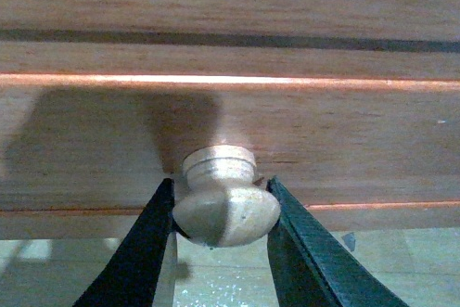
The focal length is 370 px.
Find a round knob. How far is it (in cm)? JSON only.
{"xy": [225, 211], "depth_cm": 7.5}
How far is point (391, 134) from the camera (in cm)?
8.5
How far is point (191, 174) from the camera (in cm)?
8.4
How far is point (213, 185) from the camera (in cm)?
7.7
